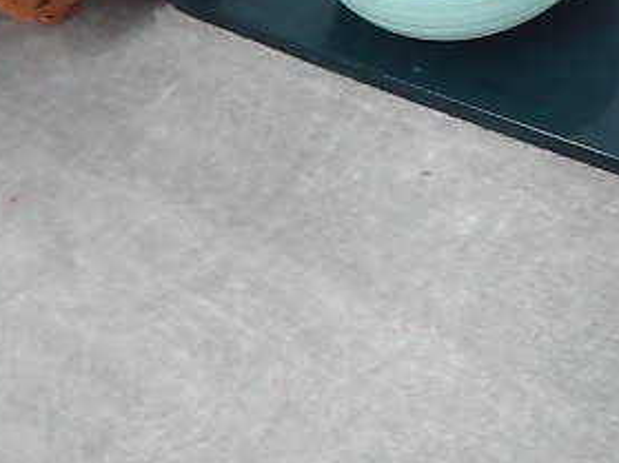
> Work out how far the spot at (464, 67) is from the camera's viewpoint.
38 cm
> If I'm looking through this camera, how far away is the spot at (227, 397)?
34 cm
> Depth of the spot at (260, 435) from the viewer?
33 cm
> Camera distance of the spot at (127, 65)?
41 cm
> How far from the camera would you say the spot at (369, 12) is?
35 cm
